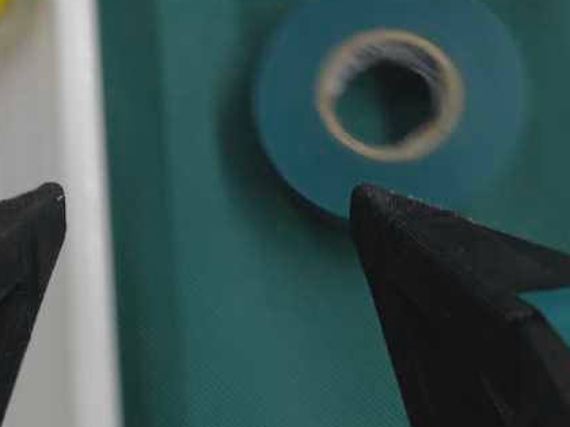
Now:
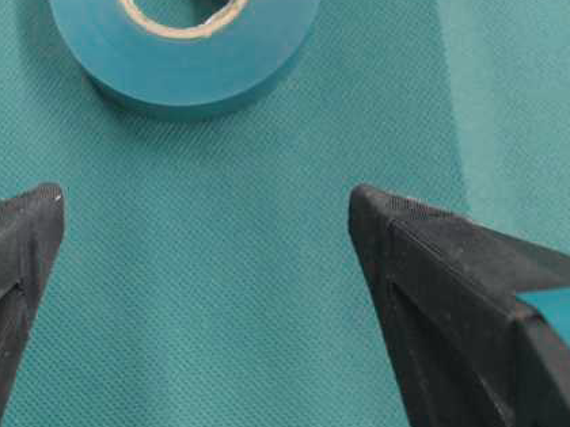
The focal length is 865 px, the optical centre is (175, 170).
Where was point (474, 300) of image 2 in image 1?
on the gripper
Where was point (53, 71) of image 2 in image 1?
[251, 182]
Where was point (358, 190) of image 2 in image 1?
on the gripper
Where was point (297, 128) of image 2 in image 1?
hidden
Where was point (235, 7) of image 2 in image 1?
[438, 131]
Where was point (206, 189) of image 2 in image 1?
hidden
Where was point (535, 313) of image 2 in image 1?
on the gripper
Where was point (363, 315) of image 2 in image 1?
out of view
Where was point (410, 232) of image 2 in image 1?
on the gripper
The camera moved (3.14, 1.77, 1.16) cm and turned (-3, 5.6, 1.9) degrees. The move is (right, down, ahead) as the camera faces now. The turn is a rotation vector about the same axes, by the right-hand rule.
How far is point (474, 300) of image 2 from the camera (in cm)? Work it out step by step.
Match in image 1: it moves with the camera, so can't triangulate
Depth by eye ≈ 10.9 cm
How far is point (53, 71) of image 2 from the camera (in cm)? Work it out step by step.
Match in image 1: (251, 182)
Lens distortion: small
With the camera's turn undone = (251, 182) rotated by (3, -5.6, -1.9) degrees = (166, 136)
Parallax in x = 166 - 53 = 113 px
Pixels from centre = 166 - 175 = -9 px
Depth = (focal length · move right - pixels from centre · move ahead) / parallax = (865 · 3.14 - (-9) · 1.16) / 113 = (2716.1 - (-10.44)) / 113 = 2726.54 / 113 = 24.1 cm
